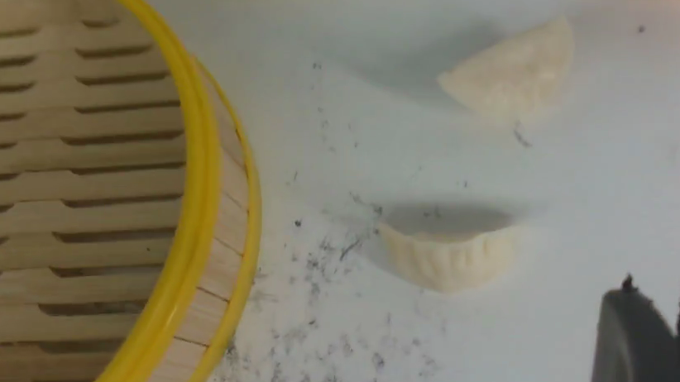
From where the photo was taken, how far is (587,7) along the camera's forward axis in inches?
12.63

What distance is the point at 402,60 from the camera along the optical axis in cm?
33.3

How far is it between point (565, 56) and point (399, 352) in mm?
135

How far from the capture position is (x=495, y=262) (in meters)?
0.281

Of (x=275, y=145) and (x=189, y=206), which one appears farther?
(x=275, y=145)

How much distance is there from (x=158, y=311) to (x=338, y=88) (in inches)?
5.36

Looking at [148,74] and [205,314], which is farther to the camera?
[148,74]

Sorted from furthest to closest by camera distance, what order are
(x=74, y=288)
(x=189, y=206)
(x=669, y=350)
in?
(x=74, y=288), (x=189, y=206), (x=669, y=350)

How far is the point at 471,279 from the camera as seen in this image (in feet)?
0.929

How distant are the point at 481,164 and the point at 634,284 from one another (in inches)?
2.94

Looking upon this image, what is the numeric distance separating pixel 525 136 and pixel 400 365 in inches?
4.14

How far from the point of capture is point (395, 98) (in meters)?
0.327

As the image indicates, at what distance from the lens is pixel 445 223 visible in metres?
0.302

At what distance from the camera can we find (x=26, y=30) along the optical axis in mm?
347

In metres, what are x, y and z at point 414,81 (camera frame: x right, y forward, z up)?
(0.033, 0.328, 0.048)

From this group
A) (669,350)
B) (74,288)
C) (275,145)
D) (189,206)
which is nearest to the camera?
(669,350)

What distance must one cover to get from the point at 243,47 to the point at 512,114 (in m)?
0.131

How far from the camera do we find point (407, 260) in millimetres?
285

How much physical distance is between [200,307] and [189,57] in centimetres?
9.5

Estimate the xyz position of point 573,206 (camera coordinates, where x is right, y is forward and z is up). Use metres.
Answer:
(0.092, 0.292, -0.006)

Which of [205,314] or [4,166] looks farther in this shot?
[4,166]

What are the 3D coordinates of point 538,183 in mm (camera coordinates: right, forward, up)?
(80, 298, 3)

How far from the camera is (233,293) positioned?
0.296m
